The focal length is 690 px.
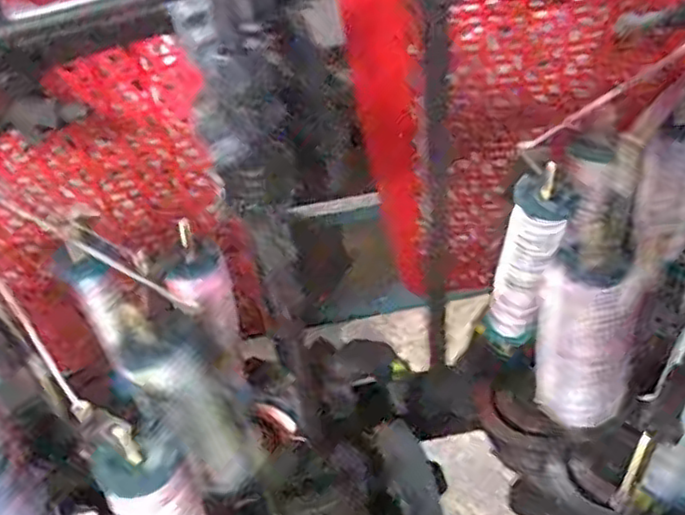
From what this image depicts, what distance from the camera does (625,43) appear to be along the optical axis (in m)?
0.628

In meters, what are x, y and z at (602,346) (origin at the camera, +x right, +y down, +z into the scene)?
(0.171, 0.059, 0.454)

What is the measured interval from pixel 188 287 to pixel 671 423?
33.9 cm

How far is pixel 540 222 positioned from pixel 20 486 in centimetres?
38.7

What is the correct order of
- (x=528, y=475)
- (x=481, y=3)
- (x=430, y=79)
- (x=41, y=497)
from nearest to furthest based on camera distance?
(x=41, y=497) → (x=528, y=475) → (x=481, y=3) → (x=430, y=79)

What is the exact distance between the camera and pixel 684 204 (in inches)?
23.36

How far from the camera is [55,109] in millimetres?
448

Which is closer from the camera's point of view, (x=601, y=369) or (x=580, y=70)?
(x=601, y=369)

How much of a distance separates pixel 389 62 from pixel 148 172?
0.253 metres

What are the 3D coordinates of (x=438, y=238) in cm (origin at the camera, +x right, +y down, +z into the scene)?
(11.2, -2.2, 80.3)

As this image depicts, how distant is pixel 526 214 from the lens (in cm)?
50.5

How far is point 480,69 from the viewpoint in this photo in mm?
632

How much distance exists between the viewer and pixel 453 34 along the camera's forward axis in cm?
61.5

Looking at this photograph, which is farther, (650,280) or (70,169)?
(70,169)

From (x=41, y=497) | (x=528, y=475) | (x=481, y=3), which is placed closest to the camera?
(x=41, y=497)

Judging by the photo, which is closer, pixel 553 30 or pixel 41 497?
pixel 41 497

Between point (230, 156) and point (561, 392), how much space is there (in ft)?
0.969

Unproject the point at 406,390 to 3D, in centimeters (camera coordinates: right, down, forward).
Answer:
(6.2, 12.9, 66.9)

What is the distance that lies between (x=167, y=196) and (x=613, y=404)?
44.0cm

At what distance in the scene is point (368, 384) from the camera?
677 millimetres

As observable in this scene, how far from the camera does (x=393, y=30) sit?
63.7 centimetres

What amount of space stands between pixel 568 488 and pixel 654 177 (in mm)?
270

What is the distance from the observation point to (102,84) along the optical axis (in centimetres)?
58.7
